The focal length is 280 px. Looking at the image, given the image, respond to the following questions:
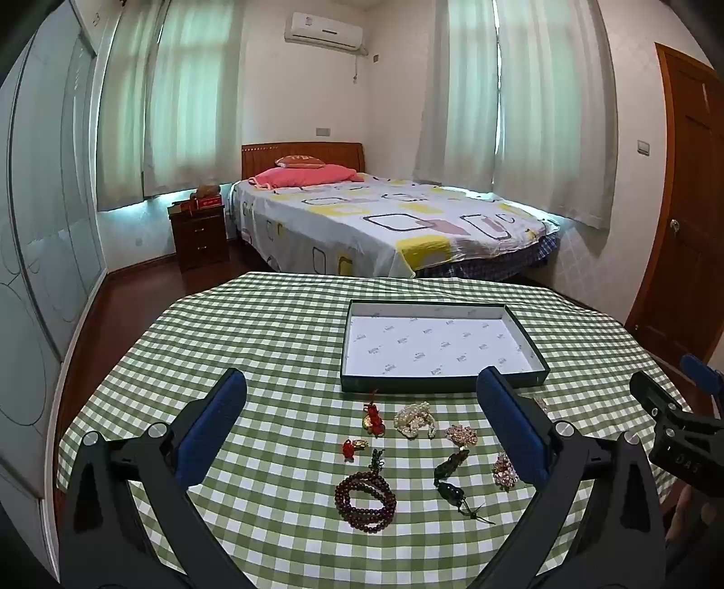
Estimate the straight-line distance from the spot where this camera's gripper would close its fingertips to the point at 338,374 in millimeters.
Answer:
295

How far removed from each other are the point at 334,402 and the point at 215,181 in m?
2.36

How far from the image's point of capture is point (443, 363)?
43.0 cm

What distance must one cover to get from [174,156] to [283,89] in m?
1.22

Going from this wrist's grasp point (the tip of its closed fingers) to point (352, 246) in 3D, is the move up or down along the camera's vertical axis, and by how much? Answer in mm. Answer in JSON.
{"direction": "up", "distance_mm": 180}

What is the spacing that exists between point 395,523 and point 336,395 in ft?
0.65

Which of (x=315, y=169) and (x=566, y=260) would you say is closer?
(x=566, y=260)

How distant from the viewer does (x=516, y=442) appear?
0.07 meters

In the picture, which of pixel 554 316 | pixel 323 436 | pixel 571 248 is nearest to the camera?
pixel 323 436

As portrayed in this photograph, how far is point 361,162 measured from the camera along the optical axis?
9.532 ft

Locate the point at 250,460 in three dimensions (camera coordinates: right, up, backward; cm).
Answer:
(-13.1, -19.7, -26.5)

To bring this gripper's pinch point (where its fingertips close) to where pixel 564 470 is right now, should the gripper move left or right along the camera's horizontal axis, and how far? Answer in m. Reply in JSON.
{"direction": "right", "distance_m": 0.053}

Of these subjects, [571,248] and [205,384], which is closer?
[205,384]

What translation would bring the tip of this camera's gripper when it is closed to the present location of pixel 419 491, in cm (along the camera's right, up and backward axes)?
(6.2, -18.1, -11.1)

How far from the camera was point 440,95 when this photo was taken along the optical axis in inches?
70.91

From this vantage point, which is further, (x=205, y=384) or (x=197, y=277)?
(x=197, y=277)

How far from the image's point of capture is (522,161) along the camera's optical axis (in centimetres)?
149.2

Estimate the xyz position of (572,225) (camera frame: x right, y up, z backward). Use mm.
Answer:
(1370, 431, -1399)

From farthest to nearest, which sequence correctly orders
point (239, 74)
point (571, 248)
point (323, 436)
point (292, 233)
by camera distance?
1. point (239, 74)
2. point (571, 248)
3. point (292, 233)
4. point (323, 436)

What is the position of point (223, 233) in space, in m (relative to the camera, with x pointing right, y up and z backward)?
(-1.119, 0.471, -2.019)

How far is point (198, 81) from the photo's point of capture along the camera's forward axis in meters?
1.53

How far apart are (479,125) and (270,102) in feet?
6.17

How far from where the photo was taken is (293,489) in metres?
0.24

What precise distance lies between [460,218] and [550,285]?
1045mm

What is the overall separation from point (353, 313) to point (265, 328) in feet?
0.57

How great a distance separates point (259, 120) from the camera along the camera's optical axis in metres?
2.12

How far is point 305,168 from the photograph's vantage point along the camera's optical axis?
7.119 ft
